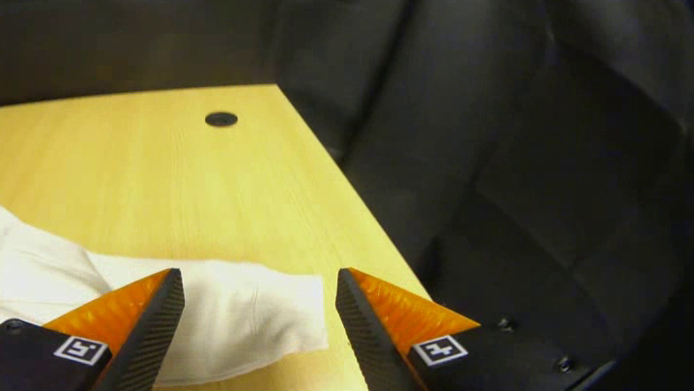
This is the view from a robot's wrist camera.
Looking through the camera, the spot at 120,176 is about 293 mm away.
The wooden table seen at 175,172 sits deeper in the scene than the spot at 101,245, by 106 mm.
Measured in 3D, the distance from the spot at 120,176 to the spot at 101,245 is 117 mm.
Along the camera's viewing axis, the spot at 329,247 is 303 mm out.
